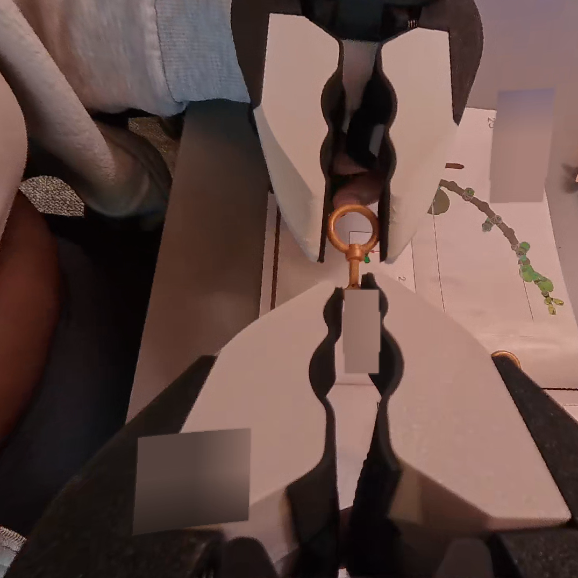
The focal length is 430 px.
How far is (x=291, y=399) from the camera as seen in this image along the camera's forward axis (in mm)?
83

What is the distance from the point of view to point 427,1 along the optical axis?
0.546 feet

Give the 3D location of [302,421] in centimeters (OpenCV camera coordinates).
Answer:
(0.4, 2.4, 7.8)

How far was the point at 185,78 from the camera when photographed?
0.882 ft

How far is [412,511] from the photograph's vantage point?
0.065 metres

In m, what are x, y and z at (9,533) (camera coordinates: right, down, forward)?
(-0.119, 0.109, 0.207)

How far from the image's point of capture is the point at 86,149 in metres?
0.291

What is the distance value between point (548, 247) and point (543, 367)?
78 mm

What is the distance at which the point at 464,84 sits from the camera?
0.155 meters

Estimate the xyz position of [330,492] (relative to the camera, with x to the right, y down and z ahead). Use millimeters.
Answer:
(8, 36, 74)

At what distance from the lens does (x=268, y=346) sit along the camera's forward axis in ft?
0.323

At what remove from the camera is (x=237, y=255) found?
0.244 metres

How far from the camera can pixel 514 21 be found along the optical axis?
1.088 ft
